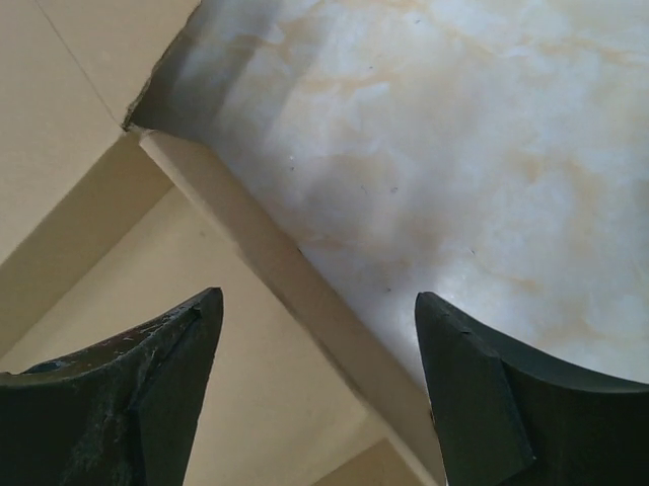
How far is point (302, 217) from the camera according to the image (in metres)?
0.205

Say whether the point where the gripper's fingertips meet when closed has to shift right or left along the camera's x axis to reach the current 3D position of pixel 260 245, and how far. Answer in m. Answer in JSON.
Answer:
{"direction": "left", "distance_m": 0.023}

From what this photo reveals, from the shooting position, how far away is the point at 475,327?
4.10 inches

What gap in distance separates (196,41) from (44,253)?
124 millimetres

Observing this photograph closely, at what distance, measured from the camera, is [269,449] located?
232 millimetres

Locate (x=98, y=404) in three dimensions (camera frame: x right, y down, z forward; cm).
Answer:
(-3.8, 2.7, 6.6)

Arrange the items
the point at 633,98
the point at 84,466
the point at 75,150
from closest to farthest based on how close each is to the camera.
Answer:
the point at 84,466, the point at 75,150, the point at 633,98

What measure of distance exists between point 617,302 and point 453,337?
137 mm

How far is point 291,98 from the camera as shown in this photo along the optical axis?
0.195 m

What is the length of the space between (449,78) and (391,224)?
0.240 feet

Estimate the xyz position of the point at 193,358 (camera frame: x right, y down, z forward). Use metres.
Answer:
(-0.038, 0.033, 0.115)

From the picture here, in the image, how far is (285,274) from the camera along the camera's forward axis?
0.167 meters

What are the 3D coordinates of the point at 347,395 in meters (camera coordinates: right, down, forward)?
(0.013, 0.083, 0.219)

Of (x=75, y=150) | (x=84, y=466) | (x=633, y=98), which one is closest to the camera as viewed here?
(x=84, y=466)

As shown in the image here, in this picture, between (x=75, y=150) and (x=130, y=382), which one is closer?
(x=130, y=382)

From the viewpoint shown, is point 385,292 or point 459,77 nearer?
point 459,77

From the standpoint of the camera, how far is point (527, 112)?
18.1 cm

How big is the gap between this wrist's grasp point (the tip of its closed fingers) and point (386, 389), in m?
0.060

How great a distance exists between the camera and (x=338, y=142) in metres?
0.195

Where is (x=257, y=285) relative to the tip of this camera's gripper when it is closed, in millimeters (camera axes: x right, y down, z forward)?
(-33, 1, 66)

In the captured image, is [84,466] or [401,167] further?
[401,167]

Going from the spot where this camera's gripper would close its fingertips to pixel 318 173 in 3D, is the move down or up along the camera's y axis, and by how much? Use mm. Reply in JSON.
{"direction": "up", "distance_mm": 57}

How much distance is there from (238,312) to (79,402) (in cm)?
15.9

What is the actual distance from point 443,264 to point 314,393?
0.100m

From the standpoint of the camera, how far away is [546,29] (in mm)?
174

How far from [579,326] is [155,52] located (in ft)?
0.737

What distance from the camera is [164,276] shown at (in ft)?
0.725
